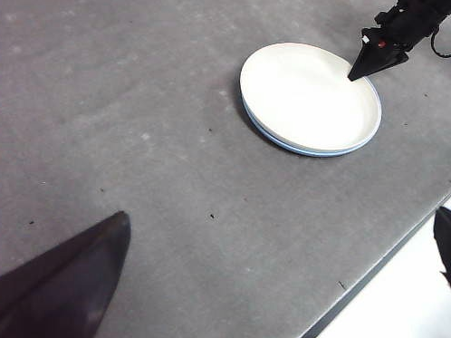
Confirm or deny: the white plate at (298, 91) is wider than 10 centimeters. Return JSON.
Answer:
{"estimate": true}
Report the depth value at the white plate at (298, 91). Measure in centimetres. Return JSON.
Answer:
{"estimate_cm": 59.3}
